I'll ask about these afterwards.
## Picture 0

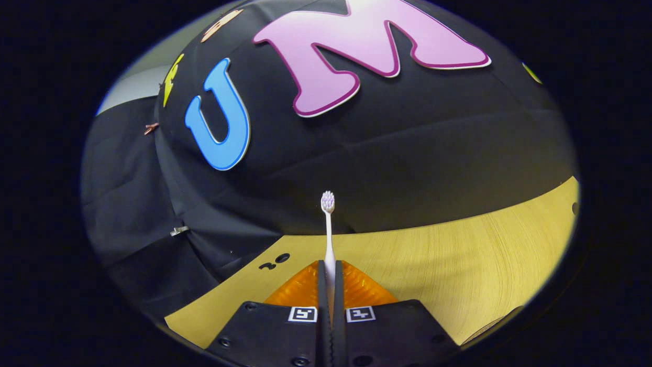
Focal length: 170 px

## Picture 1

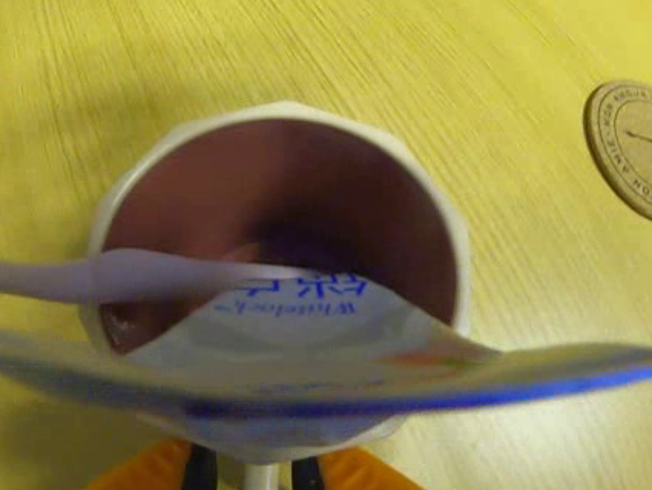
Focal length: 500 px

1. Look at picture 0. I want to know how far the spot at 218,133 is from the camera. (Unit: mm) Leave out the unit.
379
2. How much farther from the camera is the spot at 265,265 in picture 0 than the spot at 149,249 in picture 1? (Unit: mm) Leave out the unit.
346
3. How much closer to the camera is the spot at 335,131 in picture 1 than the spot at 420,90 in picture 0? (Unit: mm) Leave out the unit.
74
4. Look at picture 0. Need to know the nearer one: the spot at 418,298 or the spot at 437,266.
spot at 418,298
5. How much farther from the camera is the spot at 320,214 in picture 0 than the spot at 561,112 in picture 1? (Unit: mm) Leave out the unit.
207
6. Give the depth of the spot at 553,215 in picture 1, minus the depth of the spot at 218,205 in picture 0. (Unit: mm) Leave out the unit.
-427
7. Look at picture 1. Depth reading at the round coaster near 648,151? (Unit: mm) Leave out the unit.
230
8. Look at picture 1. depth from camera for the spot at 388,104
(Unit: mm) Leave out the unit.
225
